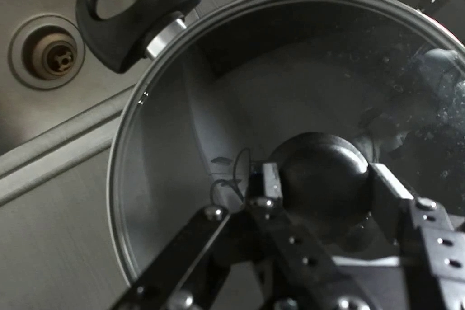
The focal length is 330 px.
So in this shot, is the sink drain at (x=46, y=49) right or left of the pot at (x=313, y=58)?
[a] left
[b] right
[a]
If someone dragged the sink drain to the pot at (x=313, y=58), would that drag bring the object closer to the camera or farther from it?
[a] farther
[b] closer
[b]
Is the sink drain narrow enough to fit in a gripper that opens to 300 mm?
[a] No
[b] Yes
[b]
